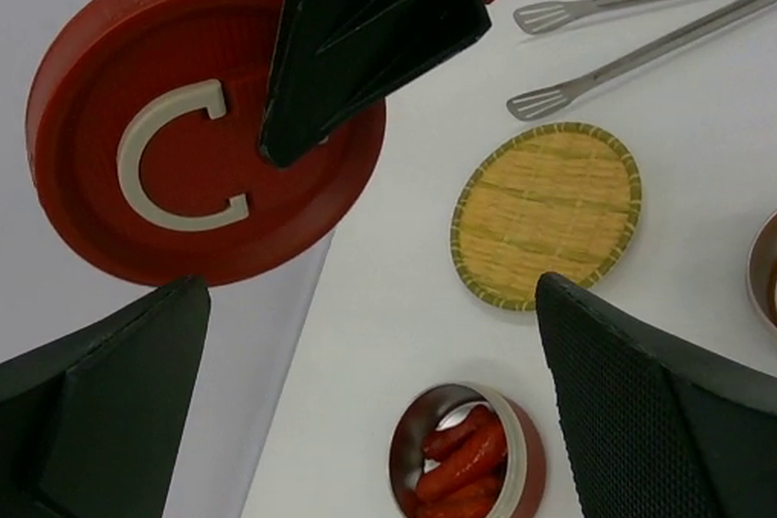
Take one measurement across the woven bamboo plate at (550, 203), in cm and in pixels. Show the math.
Actual size: about 17.5 cm
Edge pixels: (453, 261), (636, 169)
Size in the image = sqrt((636 - 453)^2 + (261 - 169)^2) = 205 px
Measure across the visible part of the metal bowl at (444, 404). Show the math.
Actual size: about 12.1 cm
Edge pixels: (390, 465), (545, 465)
Size in the image = 545 - 390 = 155 px
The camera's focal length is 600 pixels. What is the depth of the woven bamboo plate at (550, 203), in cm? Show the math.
Depth = focal length * actual size / size in the image = 600 * 17.5 / 205 = 51.2 cm
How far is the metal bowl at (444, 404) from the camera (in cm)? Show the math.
Depth = focal length * actual size / size in the image = 600 * 12.1 / 155 = 46.8 cm
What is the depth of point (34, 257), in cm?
51.8
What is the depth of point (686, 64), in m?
0.50
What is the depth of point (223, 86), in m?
0.18
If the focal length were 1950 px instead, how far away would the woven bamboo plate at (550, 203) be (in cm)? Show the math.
Depth = focal length * actual size / size in the image = 1950 * 17.5 / 205 = 166.5 cm
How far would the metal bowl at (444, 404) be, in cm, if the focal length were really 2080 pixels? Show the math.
Depth = focal length * actual size / size in the image = 2080 * 12.1 / 155 = 162.4 cm
